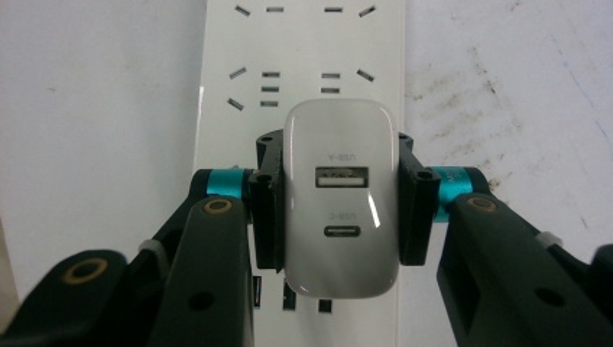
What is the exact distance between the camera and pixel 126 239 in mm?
160

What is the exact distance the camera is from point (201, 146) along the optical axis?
0.132 meters

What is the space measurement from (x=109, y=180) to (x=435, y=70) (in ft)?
0.584

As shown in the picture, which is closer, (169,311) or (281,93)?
(169,311)

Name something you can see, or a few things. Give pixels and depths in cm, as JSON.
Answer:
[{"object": "white USB charger", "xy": [340, 198], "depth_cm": 9.2}, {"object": "power strip", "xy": [304, 44], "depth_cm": 13.3}]

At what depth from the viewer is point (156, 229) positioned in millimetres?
160

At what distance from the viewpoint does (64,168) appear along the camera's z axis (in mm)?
166

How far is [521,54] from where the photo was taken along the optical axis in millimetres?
156

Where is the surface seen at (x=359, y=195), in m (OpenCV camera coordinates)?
(0.016, 0.007, 0.093)

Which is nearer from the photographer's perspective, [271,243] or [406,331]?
[271,243]

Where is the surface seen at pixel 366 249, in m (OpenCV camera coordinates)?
(0.018, 0.022, 0.092)

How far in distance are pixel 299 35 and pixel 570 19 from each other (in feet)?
0.453

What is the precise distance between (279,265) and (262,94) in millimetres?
72

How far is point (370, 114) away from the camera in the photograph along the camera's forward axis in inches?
3.78

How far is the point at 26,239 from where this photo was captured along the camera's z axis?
0.537ft

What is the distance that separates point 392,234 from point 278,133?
0.193 ft

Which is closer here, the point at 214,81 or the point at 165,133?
the point at 214,81

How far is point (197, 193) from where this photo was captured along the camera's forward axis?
8.9cm
